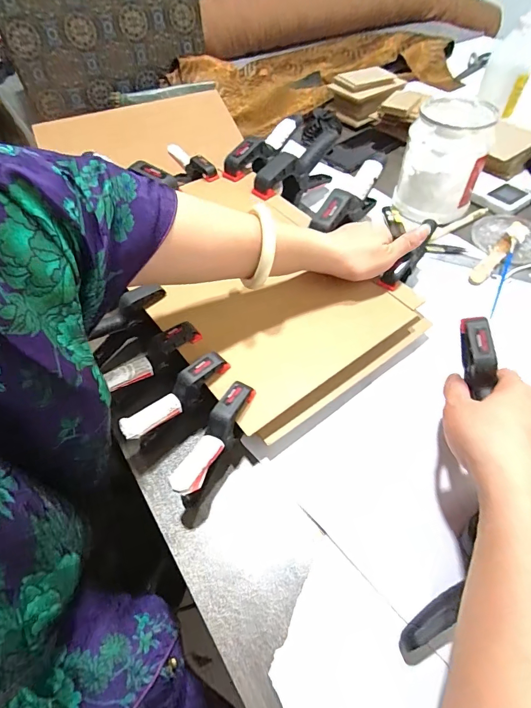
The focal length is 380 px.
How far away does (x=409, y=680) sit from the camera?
27.7cm

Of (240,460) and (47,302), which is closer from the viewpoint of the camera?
(47,302)

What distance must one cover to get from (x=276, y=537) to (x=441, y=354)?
0.288 metres

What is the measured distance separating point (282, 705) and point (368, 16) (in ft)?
5.551

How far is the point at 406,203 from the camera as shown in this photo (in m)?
0.627

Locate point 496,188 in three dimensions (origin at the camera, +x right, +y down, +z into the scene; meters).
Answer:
(0.395, -0.282, 0.657)

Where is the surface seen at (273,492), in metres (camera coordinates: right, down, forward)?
(0.008, 0.131, 0.363)

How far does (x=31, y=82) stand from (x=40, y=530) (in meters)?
0.868

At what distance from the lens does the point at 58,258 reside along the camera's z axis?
255mm

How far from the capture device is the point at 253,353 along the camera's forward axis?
41.2cm

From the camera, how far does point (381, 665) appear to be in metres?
0.283

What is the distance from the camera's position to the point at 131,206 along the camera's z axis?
0.292 metres

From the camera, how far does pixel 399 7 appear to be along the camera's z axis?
4.258 ft

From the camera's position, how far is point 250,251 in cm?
35.8

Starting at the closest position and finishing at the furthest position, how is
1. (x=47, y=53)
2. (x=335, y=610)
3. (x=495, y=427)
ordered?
(x=495, y=427)
(x=335, y=610)
(x=47, y=53)

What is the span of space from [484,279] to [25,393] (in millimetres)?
557

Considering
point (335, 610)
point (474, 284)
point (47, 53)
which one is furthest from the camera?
point (47, 53)

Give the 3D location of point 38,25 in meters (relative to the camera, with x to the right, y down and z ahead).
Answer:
(-0.406, -0.588, 0.687)

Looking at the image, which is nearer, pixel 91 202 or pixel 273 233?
pixel 91 202

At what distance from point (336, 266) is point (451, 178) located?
295mm

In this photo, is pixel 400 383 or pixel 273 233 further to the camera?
pixel 400 383

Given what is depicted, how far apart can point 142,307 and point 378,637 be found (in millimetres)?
383

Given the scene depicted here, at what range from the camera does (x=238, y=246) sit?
13.79 inches
